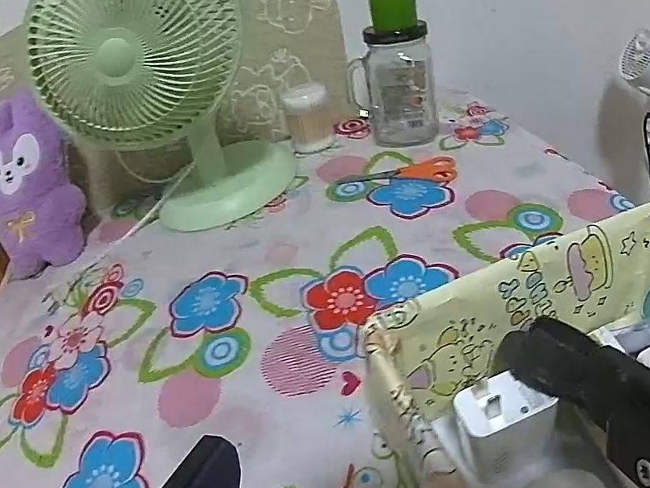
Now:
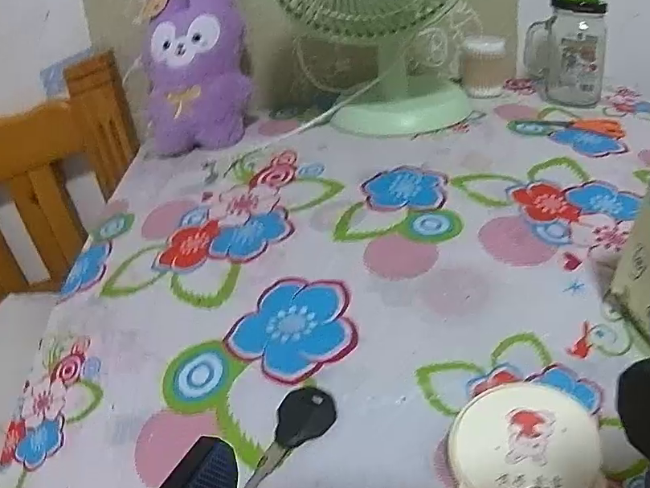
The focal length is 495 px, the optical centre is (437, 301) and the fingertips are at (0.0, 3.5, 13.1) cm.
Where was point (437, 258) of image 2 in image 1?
[219, 397]
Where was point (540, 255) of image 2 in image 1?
[319, 378]
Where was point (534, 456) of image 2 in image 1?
out of view
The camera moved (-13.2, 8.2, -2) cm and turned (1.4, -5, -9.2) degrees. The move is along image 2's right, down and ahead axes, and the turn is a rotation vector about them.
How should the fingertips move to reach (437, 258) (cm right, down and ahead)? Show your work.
Match in image 1: (219, 397)
Lens distortion: too large to triangulate
Depth ~ 34.7 cm
Right of the camera = (x - centre x) * depth / focal length = (437 - 437) * 34.7 / 495 = 0.0 cm
Down from the camera = (y - centre y) * depth / focal length = (258 - 301) * 34.7 / 495 = -3.0 cm
Offset = (right, down, depth) - fingertips = (0.0, -3.0, 34.7) - (0.0, 3.5, 13.1) = (0.0, -6.5, 21.6) cm
Would the fingertips close on that exact spot? no
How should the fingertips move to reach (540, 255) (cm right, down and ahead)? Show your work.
Match in image 1: (319, 378)
Lens distortion: small
Corrected for the turn = (319, 378) rotated by (-1.4, 5, 9.2) degrees = (352, 373)
Shift in x = 352 - 540 = -188 px
Pixels from centre = 352 - 437 = -85 px
Depth = (focal length * move right - pixels from centre * move ahead) / shift = (495 * (-13.2) - (-85) * (-2)) / (-188) = (-6534 - 170) / (-188) = -6704 / (-188) = 35.7 cm
Right of the camera = (x - centre x) * depth / focal length = (540 - 437) * 35.7 / 495 = 7.4 cm
Down from the camera = (y - centre y) * depth / focal length = (255 - 301) * 35.7 / 495 = -3.3 cm
Offset = (right, down, depth) - fingertips = (7.4, -3.3, 35.7) - (0.0, 3.5, 13.1) = (7.4, -6.8, 22.6) cm
Would the fingertips close on that exact spot? no
